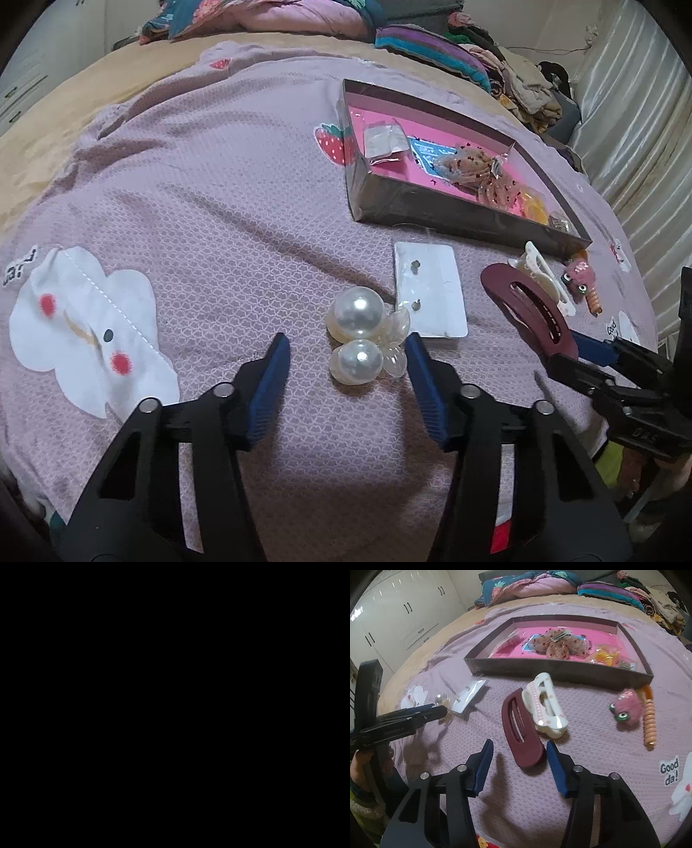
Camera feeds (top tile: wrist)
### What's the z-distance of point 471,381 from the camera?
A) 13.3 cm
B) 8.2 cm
A

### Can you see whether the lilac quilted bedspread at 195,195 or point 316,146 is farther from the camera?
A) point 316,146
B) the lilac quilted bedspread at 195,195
A

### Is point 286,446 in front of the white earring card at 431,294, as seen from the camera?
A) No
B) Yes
B

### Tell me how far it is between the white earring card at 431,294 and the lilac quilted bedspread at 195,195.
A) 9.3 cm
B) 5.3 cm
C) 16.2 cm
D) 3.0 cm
C

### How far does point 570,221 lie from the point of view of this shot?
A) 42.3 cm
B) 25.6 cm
B

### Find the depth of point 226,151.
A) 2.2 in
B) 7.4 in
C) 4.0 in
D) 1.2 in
B

